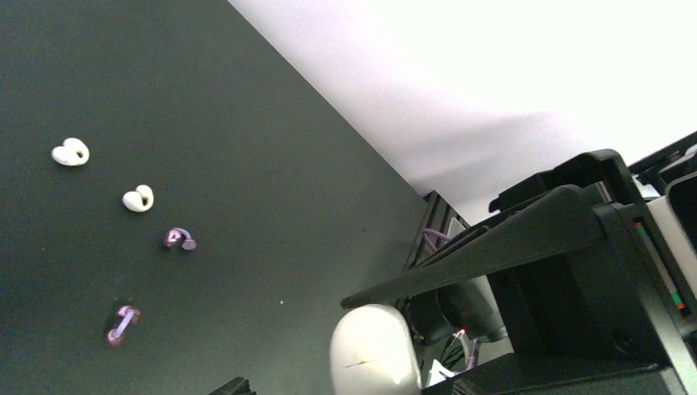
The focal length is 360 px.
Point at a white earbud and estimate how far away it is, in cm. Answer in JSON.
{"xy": [71, 154], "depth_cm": 31.1}
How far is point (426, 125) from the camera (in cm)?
67.4
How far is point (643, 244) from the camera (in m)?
0.11
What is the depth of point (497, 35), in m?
0.56
